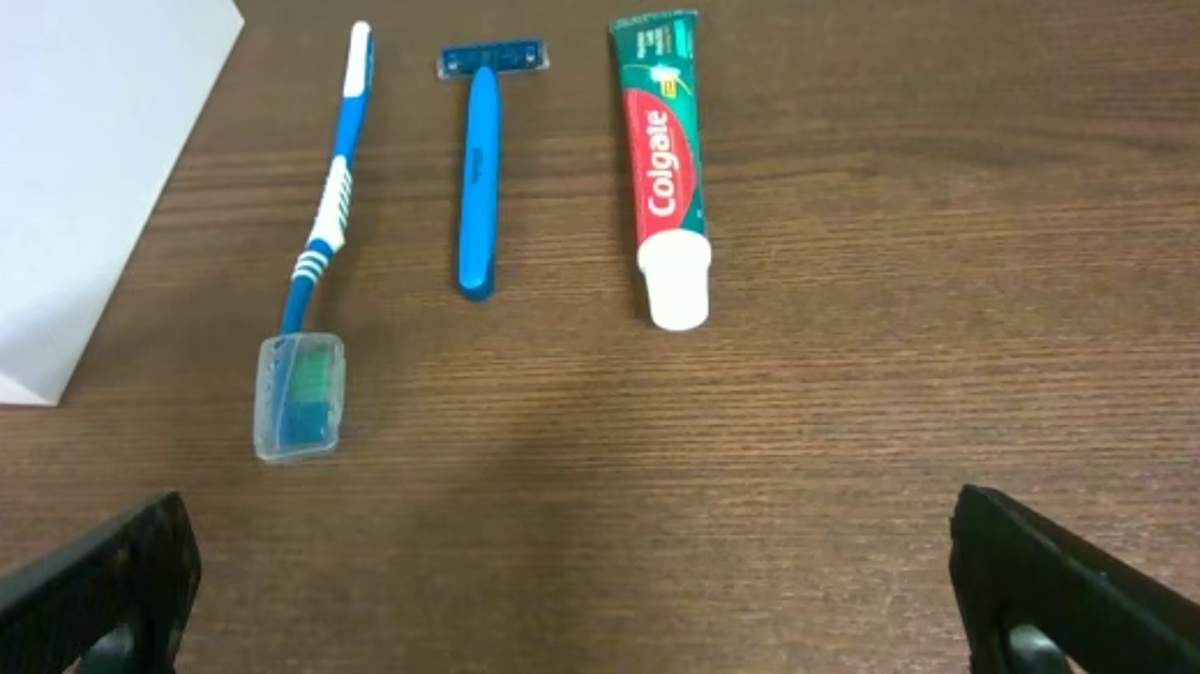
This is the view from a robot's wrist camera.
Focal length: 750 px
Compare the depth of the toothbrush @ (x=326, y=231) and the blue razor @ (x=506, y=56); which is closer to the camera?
The toothbrush
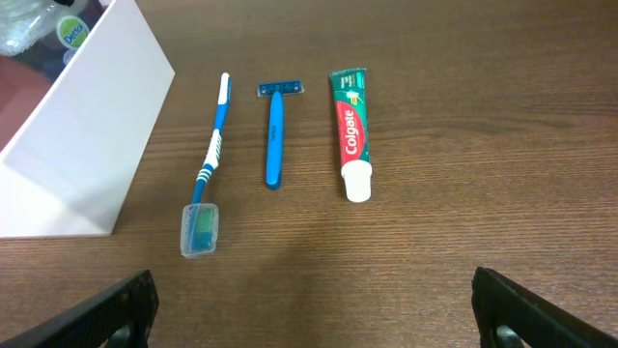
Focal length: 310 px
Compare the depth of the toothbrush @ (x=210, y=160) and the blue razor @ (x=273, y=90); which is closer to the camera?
The toothbrush
